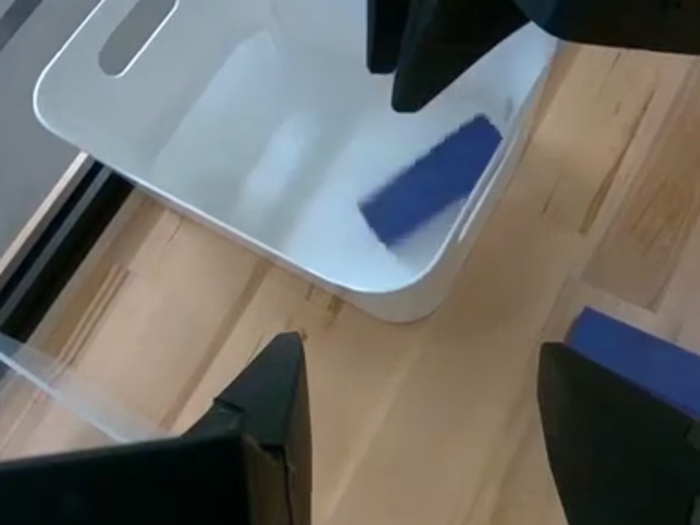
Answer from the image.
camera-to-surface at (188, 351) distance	30.3 centimeters.
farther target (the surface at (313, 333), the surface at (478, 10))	The surface at (313, 333).
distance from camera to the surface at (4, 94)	155.2 centimeters.
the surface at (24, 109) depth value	152.1 centimeters.
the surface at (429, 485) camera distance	25.7 centimeters.
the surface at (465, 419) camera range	26.3 centimeters.
